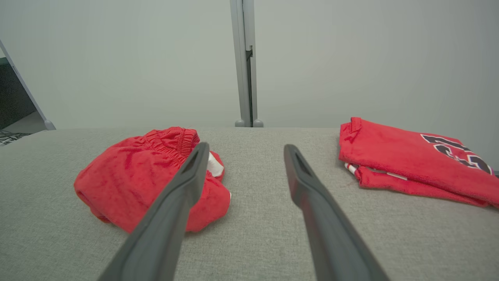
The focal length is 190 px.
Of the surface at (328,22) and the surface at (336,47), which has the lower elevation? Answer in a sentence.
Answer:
Of the surface at (328,22) and the surface at (336,47), the surface at (336,47) is lower.
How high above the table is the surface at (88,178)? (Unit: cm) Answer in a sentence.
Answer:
Measured up from the table, the surface at (88,178) is at 7.2cm.
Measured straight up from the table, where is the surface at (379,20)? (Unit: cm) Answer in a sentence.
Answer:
The surface at (379,20) is 17.6cm above the table.
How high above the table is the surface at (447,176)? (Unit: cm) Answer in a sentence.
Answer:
Measured up from the table, the surface at (447,176) is at 1.8cm.
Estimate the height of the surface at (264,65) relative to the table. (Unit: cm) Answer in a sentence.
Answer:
The surface at (264,65) is 6.0cm above the table.
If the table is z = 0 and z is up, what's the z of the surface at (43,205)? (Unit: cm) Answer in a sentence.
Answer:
The surface at (43,205) is 0.0cm above the table.
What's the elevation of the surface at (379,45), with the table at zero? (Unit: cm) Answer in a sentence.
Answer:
Measured up from the table, the surface at (379,45) is at 11.2cm.
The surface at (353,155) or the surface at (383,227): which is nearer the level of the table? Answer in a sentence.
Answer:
Of the surface at (353,155) and the surface at (383,227), the surface at (383,227) is lower.
